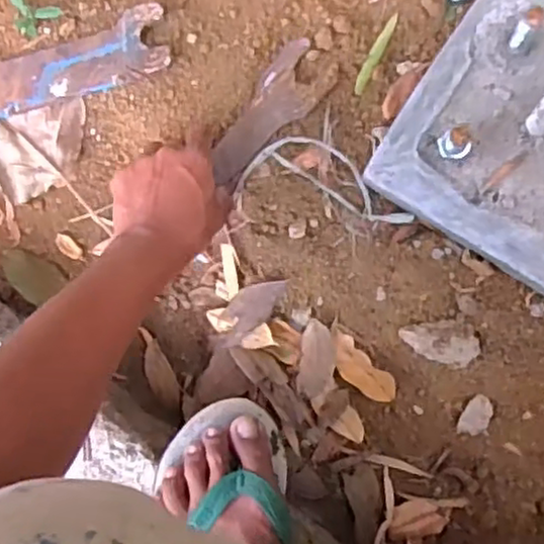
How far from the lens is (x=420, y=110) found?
581 millimetres

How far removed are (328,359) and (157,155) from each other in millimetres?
243

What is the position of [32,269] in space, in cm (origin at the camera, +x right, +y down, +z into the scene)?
(-22.6, -0.3, 65.8)

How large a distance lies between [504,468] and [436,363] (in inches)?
4.08

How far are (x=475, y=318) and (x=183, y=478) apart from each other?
0.29 m

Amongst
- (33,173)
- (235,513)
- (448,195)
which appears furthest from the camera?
(33,173)

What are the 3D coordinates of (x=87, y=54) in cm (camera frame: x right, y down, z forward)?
(-17.0, -20.0, 63.7)

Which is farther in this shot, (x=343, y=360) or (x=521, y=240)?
(x=343, y=360)

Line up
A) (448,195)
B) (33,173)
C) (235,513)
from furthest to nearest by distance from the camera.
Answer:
(33,173), (448,195), (235,513)

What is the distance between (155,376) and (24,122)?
0.27 m

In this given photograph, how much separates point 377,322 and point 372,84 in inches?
8.44

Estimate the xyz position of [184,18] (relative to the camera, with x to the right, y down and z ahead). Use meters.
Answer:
(-0.082, -0.236, 0.651)

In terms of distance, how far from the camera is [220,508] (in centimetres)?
52.3

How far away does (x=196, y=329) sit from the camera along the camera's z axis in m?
0.67

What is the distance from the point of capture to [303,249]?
658 millimetres

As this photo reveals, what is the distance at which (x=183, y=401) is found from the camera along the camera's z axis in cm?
65.6

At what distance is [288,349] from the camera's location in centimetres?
65.9

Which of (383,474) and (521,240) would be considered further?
(383,474)

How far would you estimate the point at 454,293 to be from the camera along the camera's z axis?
2.099 feet

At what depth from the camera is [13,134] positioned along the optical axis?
0.65 meters

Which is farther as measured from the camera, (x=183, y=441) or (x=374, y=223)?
(x=374, y=223)

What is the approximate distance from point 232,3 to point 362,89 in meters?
0.14

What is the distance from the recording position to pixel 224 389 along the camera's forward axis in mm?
659
